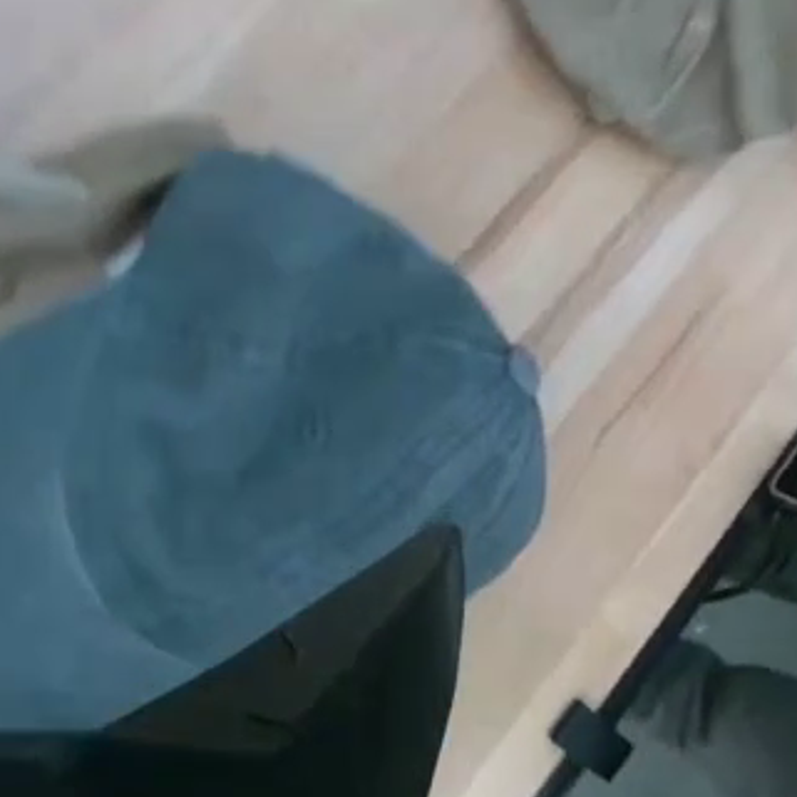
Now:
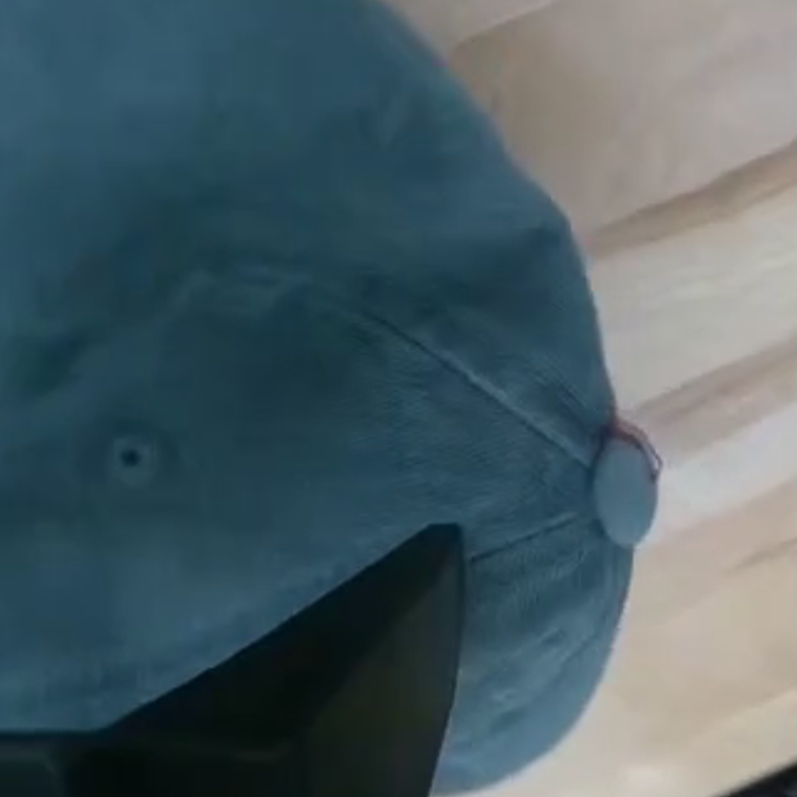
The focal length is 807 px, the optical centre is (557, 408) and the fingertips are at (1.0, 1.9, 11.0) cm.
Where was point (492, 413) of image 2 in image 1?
[456, 356]
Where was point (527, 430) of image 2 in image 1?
[474, 357]
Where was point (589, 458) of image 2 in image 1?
[504, 360]
